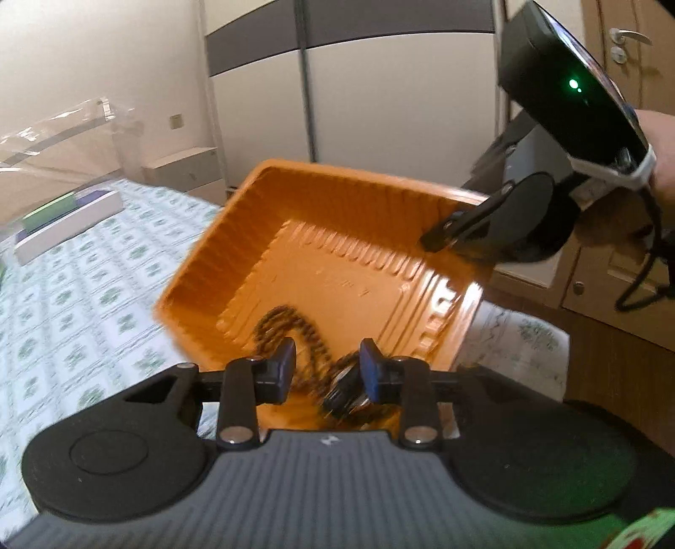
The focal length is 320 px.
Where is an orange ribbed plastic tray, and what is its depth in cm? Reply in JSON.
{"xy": [324, 241], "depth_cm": 32.9}
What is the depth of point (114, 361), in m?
0.281
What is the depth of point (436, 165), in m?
1.085
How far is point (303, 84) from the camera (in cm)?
127.2
